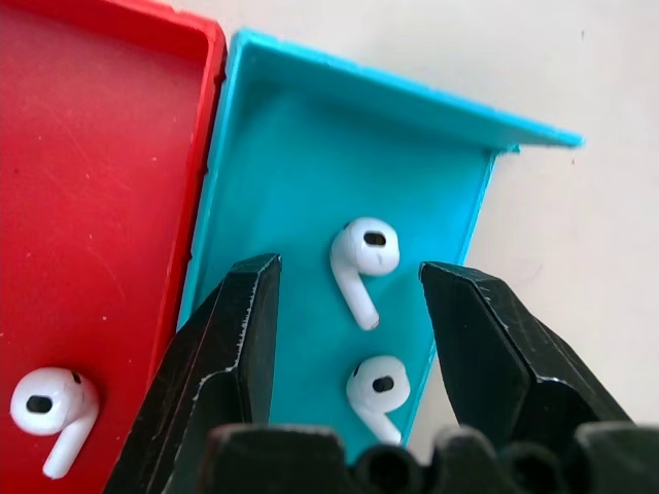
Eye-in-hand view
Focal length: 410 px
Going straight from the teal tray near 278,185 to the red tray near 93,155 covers two inches.
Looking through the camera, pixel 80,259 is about four inches away.
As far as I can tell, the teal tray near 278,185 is four inches from the camera.
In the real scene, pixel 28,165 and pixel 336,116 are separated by three inches, point to point.
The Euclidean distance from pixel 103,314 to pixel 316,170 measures three inches.
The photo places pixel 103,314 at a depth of four inches.
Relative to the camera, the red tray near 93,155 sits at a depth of four inches.
